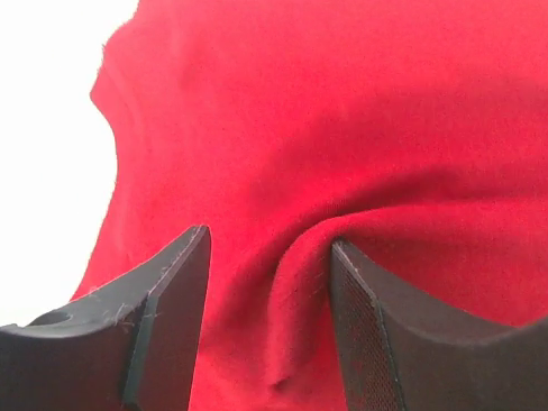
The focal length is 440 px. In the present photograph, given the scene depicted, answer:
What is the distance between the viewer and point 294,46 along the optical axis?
0.15 meters

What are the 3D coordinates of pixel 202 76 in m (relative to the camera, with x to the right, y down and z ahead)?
(-0.026, -0.048, 0.161)

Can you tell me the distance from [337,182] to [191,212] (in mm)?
56

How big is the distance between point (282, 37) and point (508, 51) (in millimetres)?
71

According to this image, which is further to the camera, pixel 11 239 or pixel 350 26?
pixel 11 239

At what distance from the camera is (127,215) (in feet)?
0.59

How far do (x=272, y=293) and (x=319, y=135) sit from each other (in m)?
0.06

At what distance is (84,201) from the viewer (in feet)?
0.78

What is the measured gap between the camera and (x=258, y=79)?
15.3 centimetres

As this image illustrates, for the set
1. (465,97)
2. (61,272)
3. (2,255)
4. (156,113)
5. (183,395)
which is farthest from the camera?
(2,255)

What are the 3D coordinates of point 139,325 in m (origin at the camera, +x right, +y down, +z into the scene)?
(-0.023, 0.021, 0.077)

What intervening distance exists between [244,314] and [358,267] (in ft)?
0.22

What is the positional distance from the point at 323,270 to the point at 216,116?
0.07 m

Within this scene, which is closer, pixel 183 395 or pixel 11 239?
pixel 183 395

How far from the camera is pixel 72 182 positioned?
24.0 cm

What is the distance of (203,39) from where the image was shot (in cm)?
15.9

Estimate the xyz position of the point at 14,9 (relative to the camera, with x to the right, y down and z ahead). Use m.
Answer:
(-0.150, -0.113, 0.244)

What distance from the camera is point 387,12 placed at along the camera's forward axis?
139 millimetres

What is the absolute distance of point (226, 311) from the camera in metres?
0.16

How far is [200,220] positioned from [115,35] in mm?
87

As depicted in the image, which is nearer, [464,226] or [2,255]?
[464,226]

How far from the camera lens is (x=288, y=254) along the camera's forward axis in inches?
5.88

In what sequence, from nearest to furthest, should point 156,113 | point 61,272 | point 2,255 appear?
point 156,113 < point 61,272 < point 2,255
